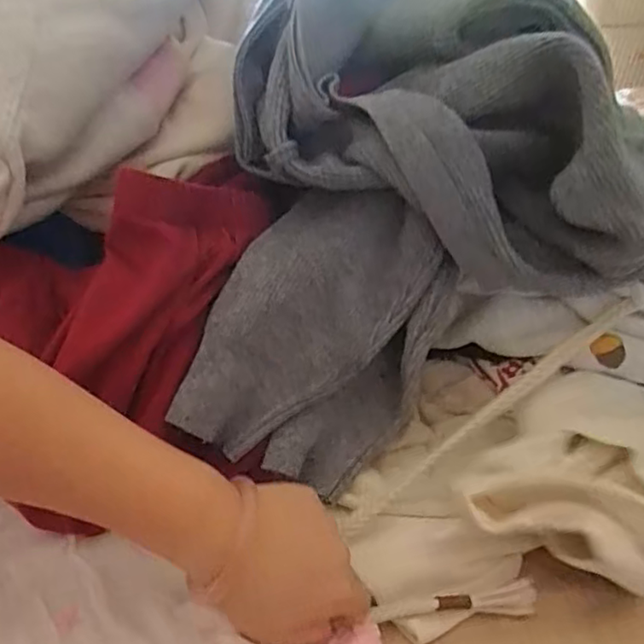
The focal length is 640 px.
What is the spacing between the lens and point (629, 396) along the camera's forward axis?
0.442 meters

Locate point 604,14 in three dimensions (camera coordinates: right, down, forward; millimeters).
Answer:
(571, -619, 1517)

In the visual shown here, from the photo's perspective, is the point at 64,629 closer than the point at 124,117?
Yes

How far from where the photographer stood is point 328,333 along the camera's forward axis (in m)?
0.425

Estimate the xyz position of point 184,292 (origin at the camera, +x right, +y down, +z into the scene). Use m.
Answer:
(-0.088, -0.017, 0.404)

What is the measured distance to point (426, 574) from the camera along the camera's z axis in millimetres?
388

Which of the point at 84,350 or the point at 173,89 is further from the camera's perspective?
the point at 173,89

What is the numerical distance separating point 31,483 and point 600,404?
1.143ft

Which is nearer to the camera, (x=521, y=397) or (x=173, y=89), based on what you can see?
(x=521, y=397)

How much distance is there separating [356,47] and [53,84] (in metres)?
0.199

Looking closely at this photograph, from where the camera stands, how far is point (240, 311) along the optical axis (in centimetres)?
40.6

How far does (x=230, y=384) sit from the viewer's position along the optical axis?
0.403 meters

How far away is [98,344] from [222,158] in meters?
0.189

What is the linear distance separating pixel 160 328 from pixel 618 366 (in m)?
0.303

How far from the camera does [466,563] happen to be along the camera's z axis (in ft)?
1.294

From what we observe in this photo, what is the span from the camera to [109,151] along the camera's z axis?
44.3 cm

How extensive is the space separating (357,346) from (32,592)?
0.845 ft

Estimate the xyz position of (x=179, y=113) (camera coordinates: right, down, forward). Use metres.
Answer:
(-0.107, -0.148, 0.485)

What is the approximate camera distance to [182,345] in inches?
16.02

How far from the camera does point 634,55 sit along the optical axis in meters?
1.605

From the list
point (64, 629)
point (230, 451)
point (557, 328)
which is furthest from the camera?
point (557, 328)

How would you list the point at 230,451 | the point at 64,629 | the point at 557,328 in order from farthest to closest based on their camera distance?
the point at 557,328
the point at 230,451
the point at 64,629

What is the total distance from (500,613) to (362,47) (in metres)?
0.373
